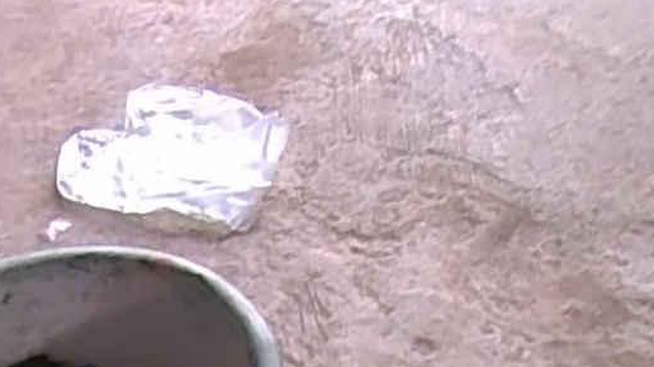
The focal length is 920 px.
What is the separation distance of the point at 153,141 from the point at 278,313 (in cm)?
28.0

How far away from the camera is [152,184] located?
888mm

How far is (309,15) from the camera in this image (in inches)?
48.96

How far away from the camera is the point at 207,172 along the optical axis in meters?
0.901

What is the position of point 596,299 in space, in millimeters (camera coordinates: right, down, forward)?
(234, 101, 795)

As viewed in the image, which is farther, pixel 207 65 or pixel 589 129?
pixel 207 65

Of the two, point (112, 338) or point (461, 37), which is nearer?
point (112, 338)

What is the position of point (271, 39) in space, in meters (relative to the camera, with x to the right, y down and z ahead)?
(-0.071, -0.186, 1.190)

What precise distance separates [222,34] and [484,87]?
350 millimetres

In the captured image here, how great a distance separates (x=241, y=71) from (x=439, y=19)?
11.72 inches

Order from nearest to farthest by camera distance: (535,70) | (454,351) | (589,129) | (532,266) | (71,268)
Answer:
(71,268)
(454,351)
(532,266)
(589,129)
(535,70)

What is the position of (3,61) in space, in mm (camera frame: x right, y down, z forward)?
(-393, -148, 1114)

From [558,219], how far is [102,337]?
47.2 cm

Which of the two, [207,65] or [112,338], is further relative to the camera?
[207,65]

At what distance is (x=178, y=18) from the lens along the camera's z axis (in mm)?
1236

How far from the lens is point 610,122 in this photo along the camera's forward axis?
3.374 ft

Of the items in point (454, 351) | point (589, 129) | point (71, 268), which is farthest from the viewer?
point (589, 129)

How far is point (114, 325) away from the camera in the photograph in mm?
599

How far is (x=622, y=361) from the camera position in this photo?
739 mm

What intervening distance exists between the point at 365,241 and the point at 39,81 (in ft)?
1.522

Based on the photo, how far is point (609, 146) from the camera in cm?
98.4

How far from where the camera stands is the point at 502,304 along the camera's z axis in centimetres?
78.5

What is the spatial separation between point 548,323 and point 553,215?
0.502 feet
